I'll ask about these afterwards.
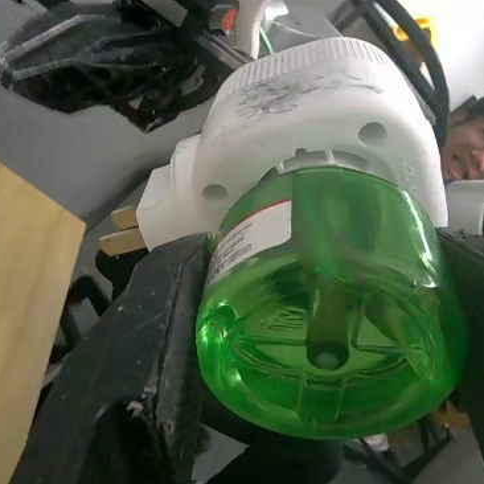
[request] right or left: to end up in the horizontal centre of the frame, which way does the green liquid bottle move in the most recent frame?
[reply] left
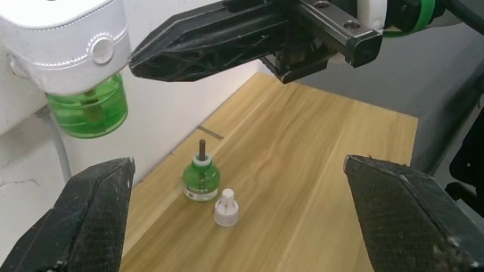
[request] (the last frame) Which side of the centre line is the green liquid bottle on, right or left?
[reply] left
